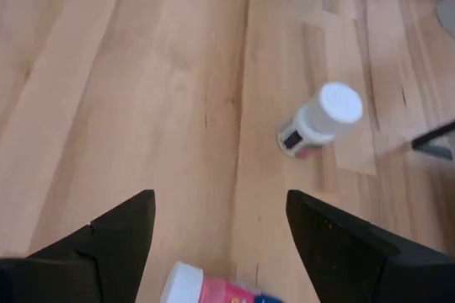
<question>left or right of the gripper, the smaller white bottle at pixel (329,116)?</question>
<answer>right</answer>
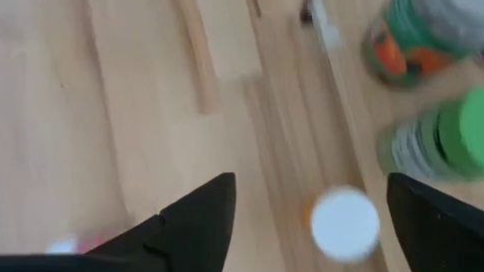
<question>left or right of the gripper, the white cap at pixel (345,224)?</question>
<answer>right</answer>
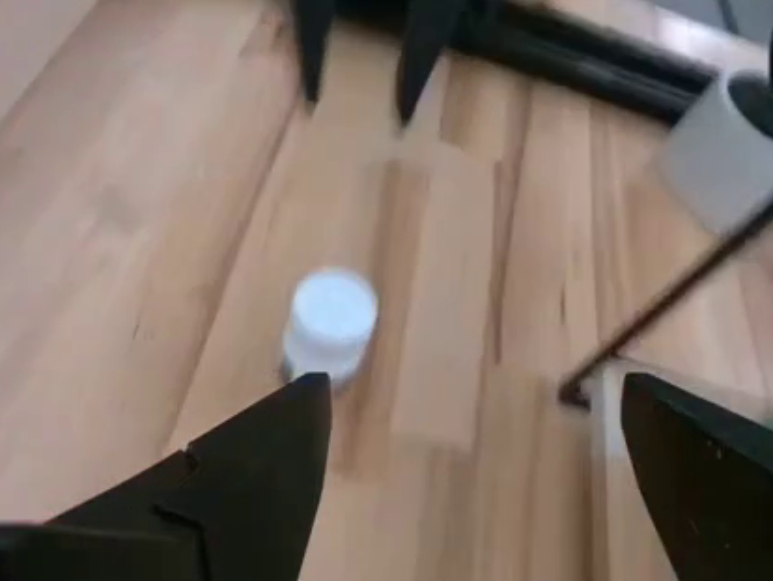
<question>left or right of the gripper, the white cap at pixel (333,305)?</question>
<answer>left</answer>
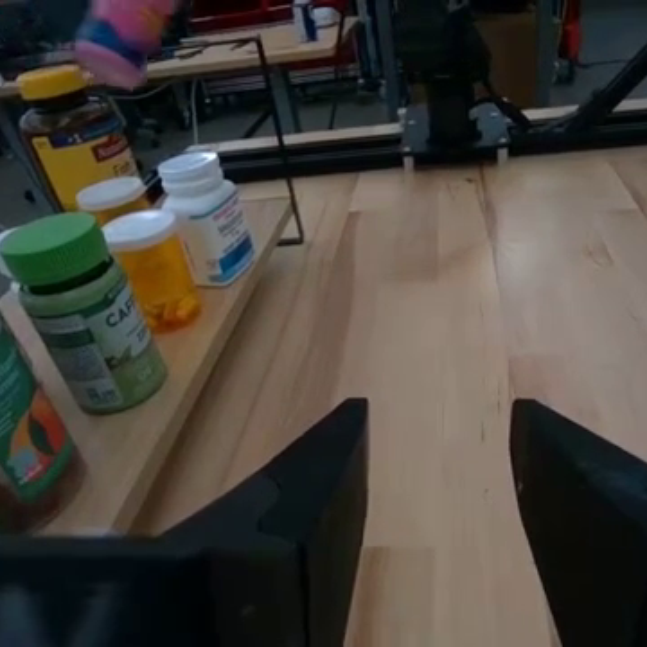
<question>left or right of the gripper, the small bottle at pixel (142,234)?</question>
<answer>left</answer>
